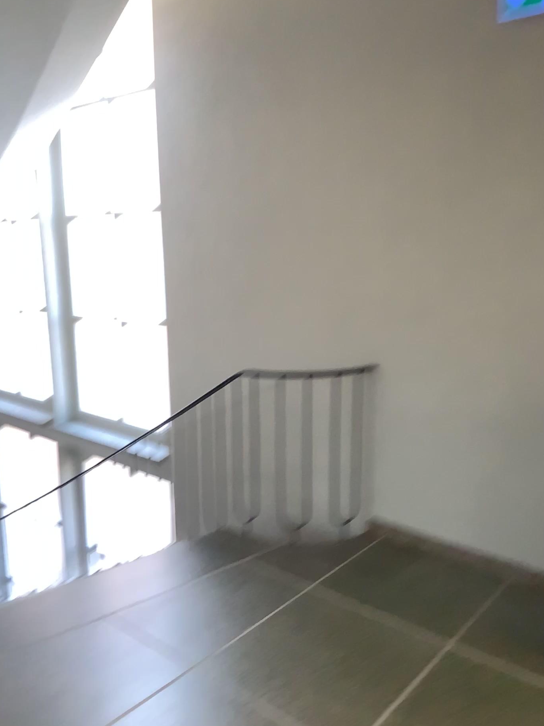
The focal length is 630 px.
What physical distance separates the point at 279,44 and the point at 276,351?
1698 mm

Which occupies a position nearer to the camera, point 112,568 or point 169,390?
point 112,568

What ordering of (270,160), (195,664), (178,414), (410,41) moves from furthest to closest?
1. (178,414)
2. (270,160)
3. (410,41)
4. (195,664)

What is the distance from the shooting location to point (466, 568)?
3.00 meters

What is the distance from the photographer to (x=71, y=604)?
9.02 ft

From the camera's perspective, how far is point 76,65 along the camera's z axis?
3854 millimetres

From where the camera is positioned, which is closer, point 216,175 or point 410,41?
point 410,41

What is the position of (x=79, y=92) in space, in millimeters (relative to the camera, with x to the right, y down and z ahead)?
(-1274, -1795, 4204)

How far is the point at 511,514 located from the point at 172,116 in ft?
10.2

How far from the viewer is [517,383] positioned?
2.86m

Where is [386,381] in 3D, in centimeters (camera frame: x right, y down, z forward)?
(60, 9, 332)

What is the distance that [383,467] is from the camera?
134 inches

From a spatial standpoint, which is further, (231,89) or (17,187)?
(17,187)

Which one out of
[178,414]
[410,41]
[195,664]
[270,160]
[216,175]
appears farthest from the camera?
[178,414]

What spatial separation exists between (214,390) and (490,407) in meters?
1.87

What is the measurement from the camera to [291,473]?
3865mm

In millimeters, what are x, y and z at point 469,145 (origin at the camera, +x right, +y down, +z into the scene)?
(887, -973, 2843)

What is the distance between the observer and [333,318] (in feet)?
11.4

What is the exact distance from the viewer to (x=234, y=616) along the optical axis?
8.71 ft

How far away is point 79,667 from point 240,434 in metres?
1.94

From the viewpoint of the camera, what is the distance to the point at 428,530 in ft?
10.7

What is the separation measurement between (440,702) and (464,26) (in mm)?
2708

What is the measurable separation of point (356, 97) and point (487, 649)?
8.41 feet
